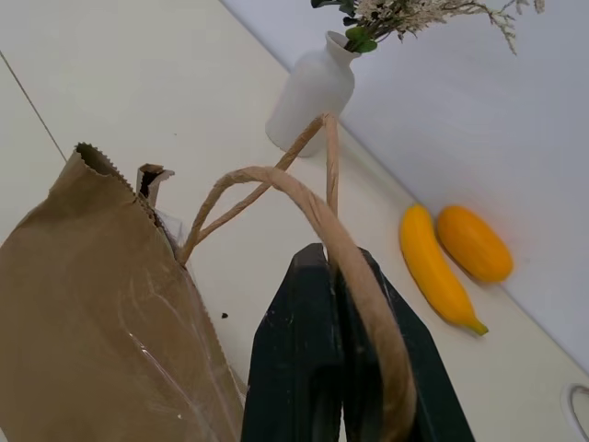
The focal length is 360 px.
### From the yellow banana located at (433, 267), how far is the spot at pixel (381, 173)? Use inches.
about 7.7 in

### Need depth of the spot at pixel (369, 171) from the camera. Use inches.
about 21.3 in

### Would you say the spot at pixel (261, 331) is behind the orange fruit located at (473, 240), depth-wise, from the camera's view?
nope

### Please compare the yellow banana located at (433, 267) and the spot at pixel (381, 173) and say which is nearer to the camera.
the yellow banana located at (433, 267)

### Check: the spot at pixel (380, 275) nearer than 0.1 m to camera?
yep

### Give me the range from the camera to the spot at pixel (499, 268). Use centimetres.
about 45.4 cm

